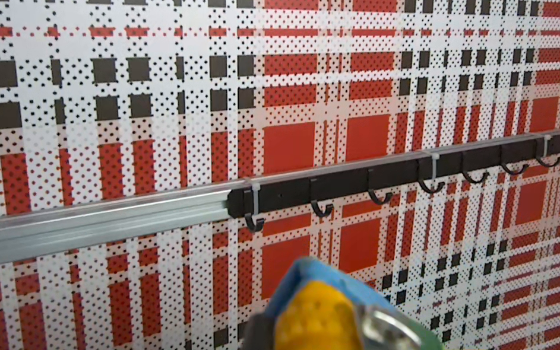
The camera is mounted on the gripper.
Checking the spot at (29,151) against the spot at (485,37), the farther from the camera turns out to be the spot at (485,37).
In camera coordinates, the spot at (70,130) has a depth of 37.2 cm.
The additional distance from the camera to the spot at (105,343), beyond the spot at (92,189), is 6.2 cm.
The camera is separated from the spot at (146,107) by 39.4 cm.
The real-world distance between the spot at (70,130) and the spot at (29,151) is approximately 3.8 cm.
